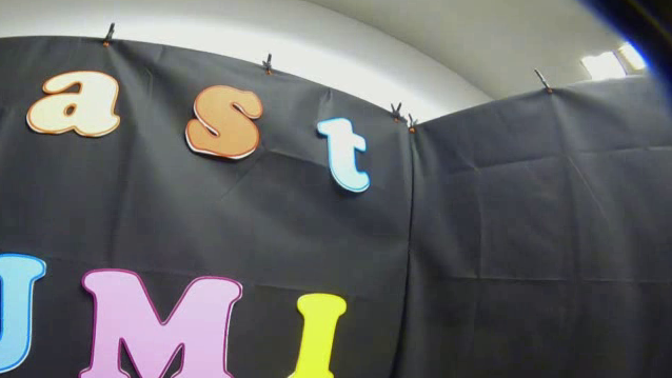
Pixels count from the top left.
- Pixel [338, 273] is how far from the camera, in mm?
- The depth is 934 millimetres.
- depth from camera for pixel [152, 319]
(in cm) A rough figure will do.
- 59 centimetres.
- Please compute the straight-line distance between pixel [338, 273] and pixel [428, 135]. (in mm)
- 776 millimetres or so.
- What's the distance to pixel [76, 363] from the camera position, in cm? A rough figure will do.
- About 45 centimetres.
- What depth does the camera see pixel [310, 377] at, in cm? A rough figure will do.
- Close to 77 centimetres.
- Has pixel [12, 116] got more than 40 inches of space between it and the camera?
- No.
